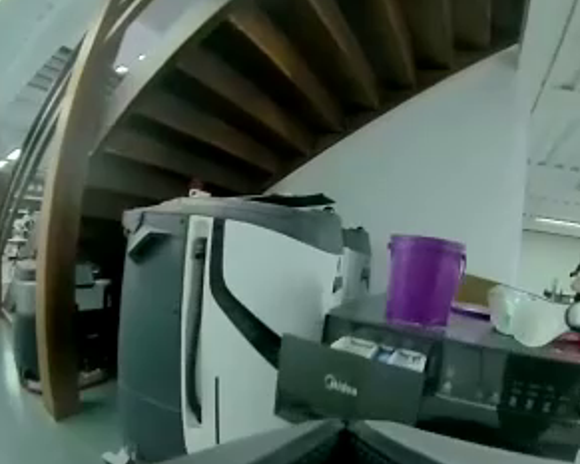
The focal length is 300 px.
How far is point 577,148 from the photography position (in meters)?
2.492

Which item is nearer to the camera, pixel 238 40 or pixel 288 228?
pixel 288 228

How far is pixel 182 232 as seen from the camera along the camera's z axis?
839 mm

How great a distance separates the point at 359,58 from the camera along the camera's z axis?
5.023ft

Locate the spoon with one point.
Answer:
[523, 315]

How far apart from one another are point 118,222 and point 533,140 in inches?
156.79

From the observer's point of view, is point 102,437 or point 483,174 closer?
point 102,437

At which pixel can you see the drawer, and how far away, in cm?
(351, 375), 33.7 cm

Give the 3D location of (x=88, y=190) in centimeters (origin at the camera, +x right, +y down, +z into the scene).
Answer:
(-111.7, -25.1, 157.9)

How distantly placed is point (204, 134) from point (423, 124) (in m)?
1.342

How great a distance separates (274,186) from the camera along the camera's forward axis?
89.12 inches

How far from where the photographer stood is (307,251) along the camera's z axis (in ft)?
2.600

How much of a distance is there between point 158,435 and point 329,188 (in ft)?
5.628

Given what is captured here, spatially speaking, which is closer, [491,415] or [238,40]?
[491,415]

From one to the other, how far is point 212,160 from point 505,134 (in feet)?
6.229

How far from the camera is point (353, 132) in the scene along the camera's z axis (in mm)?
2015

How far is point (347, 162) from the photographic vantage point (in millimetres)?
2022

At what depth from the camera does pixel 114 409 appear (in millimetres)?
1366

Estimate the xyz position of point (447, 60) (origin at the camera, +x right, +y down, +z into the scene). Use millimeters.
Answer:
(958, -1137, 1665)
